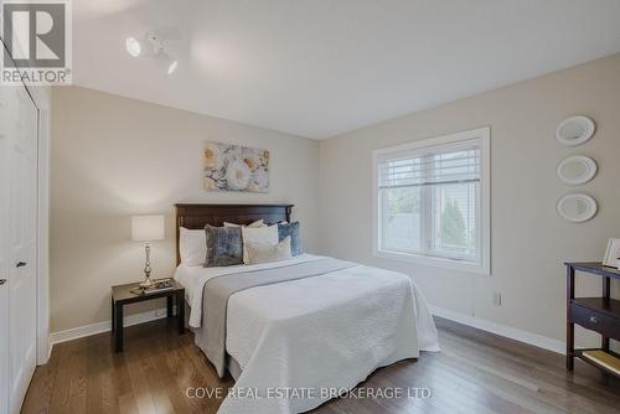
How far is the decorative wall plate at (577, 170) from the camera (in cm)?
229.5
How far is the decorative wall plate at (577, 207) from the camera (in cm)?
228.9
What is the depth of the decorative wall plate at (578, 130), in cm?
230.3
